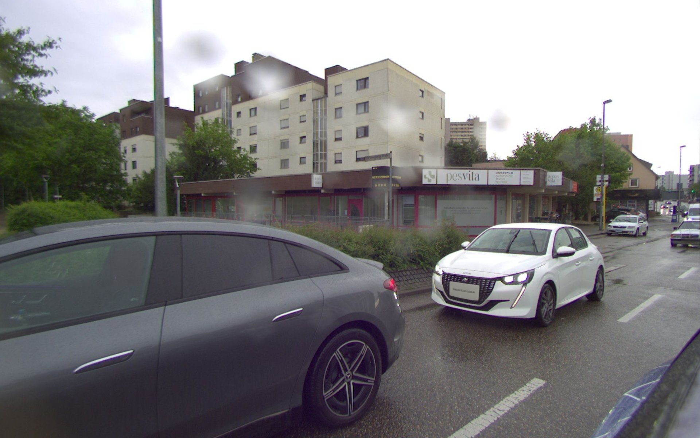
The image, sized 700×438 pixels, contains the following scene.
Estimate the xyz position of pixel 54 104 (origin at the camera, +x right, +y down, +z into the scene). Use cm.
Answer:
(-490, -178, 611)

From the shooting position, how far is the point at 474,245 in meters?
6.63

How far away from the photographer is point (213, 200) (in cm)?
3477

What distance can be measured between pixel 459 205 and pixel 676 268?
11.6 meters

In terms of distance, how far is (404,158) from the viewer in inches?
1699

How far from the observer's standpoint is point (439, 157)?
5101 centimetres

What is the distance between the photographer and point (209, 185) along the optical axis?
109 feet

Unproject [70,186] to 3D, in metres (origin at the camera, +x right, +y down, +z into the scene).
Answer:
(-29.55, -2.92, 38.97)

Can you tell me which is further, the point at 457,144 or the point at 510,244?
the point at 457,144

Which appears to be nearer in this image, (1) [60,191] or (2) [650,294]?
(2) [650,294]

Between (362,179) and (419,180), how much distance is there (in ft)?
12.1

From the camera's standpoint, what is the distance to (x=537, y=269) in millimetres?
5041

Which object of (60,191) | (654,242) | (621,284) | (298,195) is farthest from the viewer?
(60,191)

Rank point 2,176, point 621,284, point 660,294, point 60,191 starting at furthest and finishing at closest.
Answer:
point 2,176 → point 60,191 → point 621,284 → point 660,294

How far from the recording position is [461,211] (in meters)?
21.8

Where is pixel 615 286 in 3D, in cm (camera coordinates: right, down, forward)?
(599, 152, 801)

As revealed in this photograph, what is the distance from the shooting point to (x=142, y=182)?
55847 mm

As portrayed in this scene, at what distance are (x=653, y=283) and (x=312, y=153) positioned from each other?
4144 cm

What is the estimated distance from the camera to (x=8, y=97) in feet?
18.1

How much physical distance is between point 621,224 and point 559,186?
4.95 m

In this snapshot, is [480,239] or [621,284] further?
[621,284]

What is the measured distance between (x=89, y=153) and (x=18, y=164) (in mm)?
7144

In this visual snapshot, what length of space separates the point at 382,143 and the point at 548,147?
1961cm
